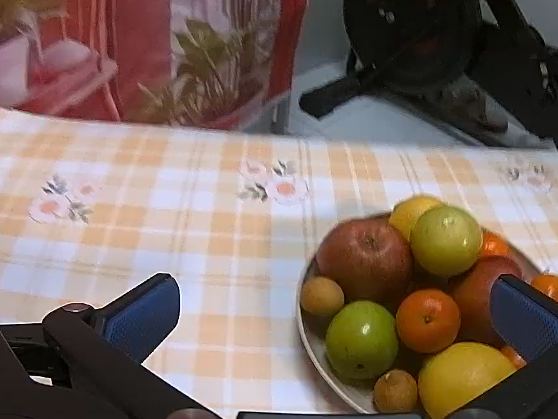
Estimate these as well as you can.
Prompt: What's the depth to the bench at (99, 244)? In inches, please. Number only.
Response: 14

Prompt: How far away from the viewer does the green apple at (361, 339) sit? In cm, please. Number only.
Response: 27

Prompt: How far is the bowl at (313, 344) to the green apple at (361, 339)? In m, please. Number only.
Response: 0.04

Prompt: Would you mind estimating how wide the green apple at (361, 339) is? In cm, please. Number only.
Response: 4

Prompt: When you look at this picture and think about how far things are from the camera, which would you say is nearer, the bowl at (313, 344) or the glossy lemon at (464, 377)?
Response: glossy lemon

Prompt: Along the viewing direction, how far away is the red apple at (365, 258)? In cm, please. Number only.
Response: 30

